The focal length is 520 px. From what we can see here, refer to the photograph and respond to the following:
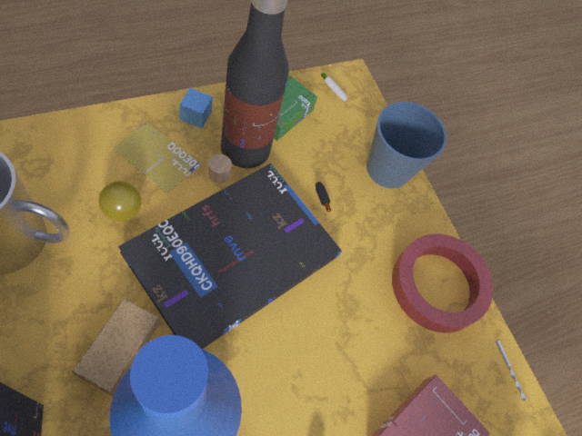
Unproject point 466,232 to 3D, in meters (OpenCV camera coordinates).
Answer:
(0.527, 0.042, 1.545)

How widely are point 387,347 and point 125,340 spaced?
26.1cm

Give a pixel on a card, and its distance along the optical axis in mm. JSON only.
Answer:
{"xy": [156, 157], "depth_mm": 593}

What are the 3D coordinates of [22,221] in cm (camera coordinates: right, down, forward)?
(-24.1, 0.3, 46.3)

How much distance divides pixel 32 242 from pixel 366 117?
42.0cm

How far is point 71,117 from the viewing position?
599mm

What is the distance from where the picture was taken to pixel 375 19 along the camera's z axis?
75.01 inches

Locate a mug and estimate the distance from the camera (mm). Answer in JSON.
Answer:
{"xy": [21, 224], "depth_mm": 464}

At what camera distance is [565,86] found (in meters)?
1.912

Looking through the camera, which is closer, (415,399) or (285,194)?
(415,399)

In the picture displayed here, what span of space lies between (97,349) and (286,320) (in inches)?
7.21

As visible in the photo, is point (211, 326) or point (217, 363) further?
point (211, 326)

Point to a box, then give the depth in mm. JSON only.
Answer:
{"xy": [116, 346], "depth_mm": 466}

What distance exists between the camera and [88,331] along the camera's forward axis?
1.621 ft

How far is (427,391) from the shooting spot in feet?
1.620

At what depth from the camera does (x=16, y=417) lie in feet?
1.267

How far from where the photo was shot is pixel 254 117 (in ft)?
1.717

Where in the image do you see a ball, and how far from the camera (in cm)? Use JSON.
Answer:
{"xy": [120, 201], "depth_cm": 51.8}

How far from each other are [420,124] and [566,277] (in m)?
1.176

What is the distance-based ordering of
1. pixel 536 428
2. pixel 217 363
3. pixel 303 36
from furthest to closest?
pixel 303 36
pixel 536 428
pixel 217 363

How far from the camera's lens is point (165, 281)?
1.683 ft
